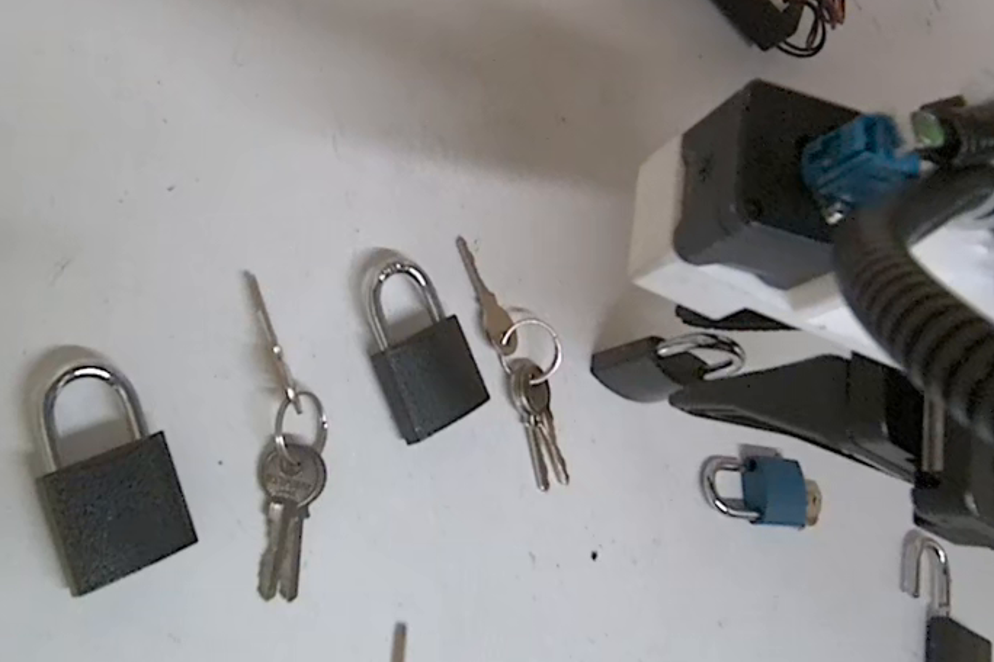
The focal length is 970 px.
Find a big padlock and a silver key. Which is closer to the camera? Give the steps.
Big padlock: pixel (114, 500), depth ≈ 23.6 cm
Silver key: pixel (288, 469), depth ≈ 27.2 cm
Depths: 23.6 < 27.2
Answer: big padlock
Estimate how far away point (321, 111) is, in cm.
30.9
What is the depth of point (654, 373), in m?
0.329
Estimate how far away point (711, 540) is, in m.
0.361
